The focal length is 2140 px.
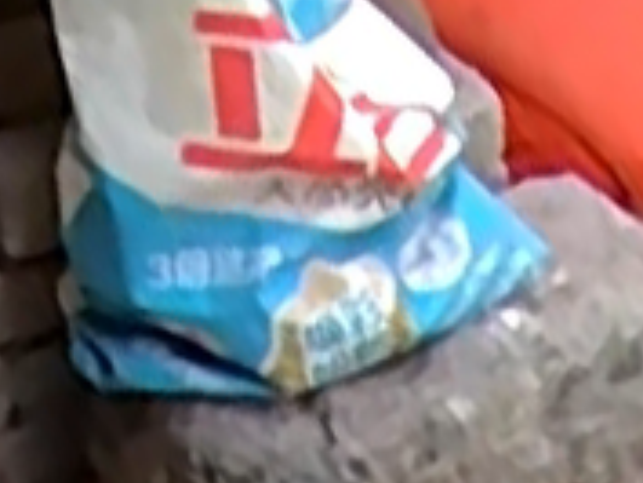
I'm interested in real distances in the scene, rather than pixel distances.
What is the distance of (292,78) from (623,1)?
0.407 metres

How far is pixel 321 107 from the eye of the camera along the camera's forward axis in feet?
3.358

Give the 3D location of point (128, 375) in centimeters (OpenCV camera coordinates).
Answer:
(-10.0, 7.0, 111.3)

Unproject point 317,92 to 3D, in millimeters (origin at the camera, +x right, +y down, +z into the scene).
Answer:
(-2, -70, 1017)

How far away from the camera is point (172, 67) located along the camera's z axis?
103.5cm

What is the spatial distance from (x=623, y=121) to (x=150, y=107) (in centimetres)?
43.9

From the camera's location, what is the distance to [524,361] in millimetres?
1170

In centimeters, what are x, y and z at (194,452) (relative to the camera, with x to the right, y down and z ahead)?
(-6.7, 11.1, 112.5)

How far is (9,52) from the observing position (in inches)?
44.54

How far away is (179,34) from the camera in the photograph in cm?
102.0

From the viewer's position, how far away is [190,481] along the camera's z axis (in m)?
1.138

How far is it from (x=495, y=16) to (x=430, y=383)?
30.6 centimetres

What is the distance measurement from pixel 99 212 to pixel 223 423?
0.417 ft

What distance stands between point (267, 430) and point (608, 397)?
201mm

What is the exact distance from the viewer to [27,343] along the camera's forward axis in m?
1.203

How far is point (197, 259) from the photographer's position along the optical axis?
106.5 cm

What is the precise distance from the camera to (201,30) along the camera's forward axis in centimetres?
101.1
